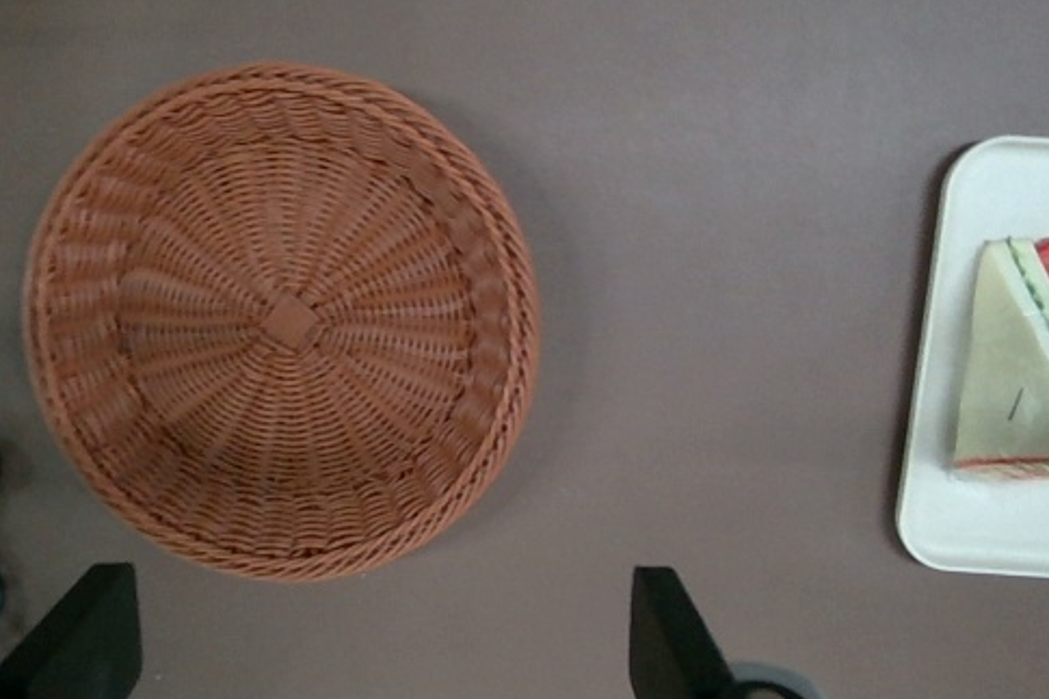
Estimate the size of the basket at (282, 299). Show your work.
True size ≈ 28.8 cm
Edge pixels: (141, 107), (427, 537)
Size in pixels = √((427 - 141)² + (537 - 107)²) = 516 px
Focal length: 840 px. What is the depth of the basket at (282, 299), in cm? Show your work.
Depth = focal length · true size / size in pixels = 840 · 28.8 / 516 = 46.9 cm
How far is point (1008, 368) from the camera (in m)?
0.508
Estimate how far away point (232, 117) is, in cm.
47.5
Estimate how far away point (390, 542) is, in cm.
48.0
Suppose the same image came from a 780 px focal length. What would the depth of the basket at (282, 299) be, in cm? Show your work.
Depth = focal length · true size / size in pixels = 780 · 28.8 / 516 = 43.5 cm
